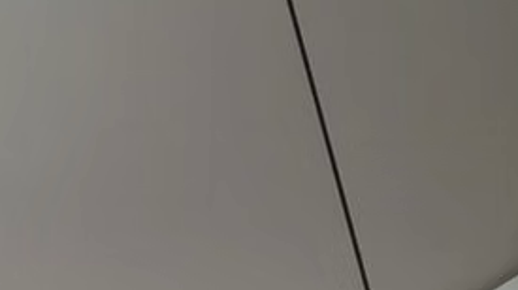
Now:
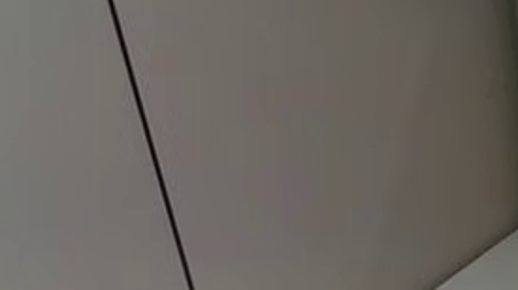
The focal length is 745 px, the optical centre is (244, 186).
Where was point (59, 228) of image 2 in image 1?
[227, 158]
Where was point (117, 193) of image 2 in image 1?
[279, 126]
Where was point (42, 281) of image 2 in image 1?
[212, 205]
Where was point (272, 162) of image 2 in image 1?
[426, 99]
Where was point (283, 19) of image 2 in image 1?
out of view
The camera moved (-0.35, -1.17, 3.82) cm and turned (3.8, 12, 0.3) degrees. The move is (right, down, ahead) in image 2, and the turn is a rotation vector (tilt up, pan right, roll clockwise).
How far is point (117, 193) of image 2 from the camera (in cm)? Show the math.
Match in image 1: (279, 126)
Lens distortion: small
Corrected for the turn = (279, 126) rotated by (-3.8, -12, -0.3) degrees = (122, 176)
Disparity in y = 176 − 193 = -17 px
Pixels from centre = 176 − 186 = -10 px
Depth = (focal length × move down − pixels from centre × move ahead) ÷ disparity = (745 × (-1.17) − (-10) × 3.82) ÷ (-17) = (-871.65 − (-38.2)) ÷ (-17) = -833.45 ÷ (-17) = 49.0 cm
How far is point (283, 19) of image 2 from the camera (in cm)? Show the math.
Match in image 1: out of view, so can't triangulate
Estimated depth ≈ 56.5 cm
